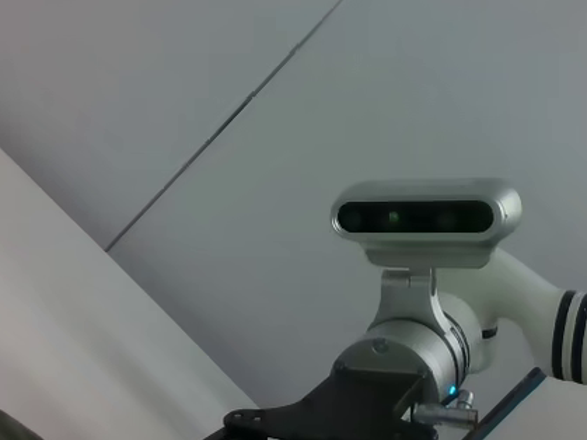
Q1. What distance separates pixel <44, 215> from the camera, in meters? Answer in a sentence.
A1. Relative to the camera, pixel <44, 215> sits at a depth of 0.784 m.

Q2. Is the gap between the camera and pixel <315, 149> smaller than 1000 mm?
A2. Yes

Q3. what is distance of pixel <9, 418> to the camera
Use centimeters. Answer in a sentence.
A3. The z-distance from the camera to pixel <9, 418> is 37.2 cm.

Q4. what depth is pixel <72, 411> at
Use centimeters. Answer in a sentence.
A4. From the lens, pixel <72, 411> is about 51.2 cm away.

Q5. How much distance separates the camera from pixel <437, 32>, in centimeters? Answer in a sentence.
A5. The z-distance from the camera to pixel <437, 32> is 85.7 cm.

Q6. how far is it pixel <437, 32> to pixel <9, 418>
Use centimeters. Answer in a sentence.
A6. The distance from pixel <437, 32> to pixel <9, 418> is 61.8 cm.

